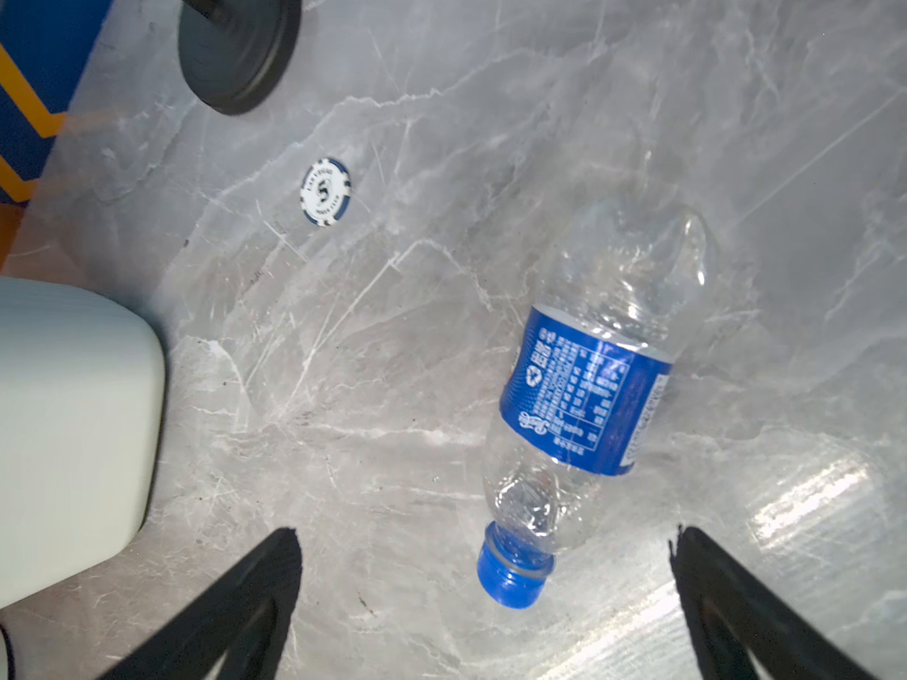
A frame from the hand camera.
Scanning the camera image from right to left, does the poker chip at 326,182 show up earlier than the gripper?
no
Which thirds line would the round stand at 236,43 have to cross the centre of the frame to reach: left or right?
right
